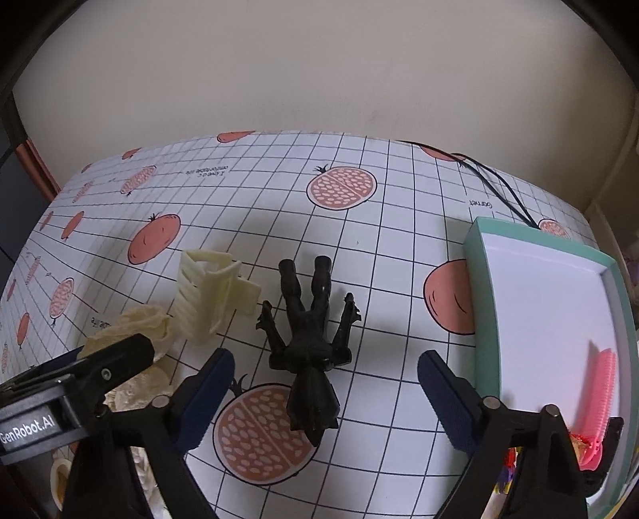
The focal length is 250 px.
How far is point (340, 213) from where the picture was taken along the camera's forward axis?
0.666 ft

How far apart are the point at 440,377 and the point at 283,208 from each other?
0.597 ft

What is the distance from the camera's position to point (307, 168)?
0.240 meters

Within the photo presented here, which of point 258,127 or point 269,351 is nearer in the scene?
point 269,351

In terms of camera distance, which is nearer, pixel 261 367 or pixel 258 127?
pixel 261 367

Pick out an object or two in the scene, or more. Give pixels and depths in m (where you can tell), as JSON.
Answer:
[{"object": "pink comb", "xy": [599, 394]}, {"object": "black cable", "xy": [499, 188]}, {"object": "teal-rimmed white tray", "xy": [478, 304], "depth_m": 0.143}, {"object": "plain cream wall", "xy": [319, 71], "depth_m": 0.258}, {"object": "black figurine", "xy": [311, 342], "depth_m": 0.125}]

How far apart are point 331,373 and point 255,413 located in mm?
52

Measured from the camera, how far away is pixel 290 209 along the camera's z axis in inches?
8.21

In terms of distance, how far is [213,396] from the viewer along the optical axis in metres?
0.080

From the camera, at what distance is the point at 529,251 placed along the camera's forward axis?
6.38 inches

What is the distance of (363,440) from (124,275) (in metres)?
0.250

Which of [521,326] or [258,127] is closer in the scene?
[521,326]

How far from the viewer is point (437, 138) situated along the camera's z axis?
0.301 metres

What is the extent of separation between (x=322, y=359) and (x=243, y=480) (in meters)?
0.094

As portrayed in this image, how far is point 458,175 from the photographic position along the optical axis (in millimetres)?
230

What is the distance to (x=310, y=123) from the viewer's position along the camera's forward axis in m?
0.339

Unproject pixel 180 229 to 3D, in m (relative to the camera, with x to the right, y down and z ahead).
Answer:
(-0.141, -0.052, 0.208)

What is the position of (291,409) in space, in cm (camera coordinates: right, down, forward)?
(-1.6, 6.3, 11.0)
